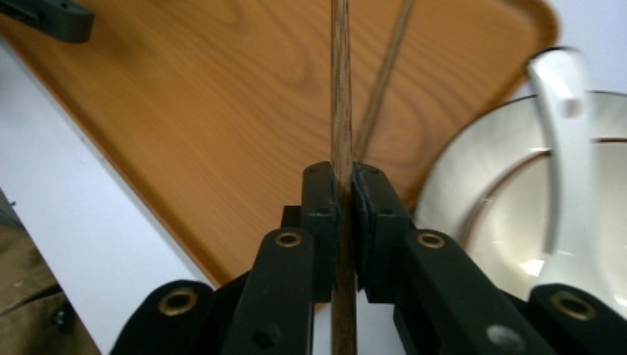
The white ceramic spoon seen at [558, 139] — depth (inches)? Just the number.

4.0

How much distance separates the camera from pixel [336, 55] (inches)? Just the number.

4.2

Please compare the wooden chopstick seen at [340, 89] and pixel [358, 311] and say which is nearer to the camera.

wooden chopstick seen at [340, 89]

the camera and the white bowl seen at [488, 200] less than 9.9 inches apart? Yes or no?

yes

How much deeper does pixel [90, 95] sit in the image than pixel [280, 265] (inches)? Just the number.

6.0

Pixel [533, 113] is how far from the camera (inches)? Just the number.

6.5

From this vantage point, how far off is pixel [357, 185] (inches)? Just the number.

3.7

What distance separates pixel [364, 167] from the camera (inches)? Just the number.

4.0

